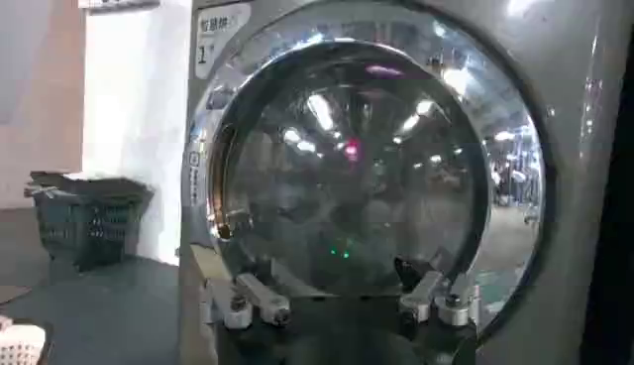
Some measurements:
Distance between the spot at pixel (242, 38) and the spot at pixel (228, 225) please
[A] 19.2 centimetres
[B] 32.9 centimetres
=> B
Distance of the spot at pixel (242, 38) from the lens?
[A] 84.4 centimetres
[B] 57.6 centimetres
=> B
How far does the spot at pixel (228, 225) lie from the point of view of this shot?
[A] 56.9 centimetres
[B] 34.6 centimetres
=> A
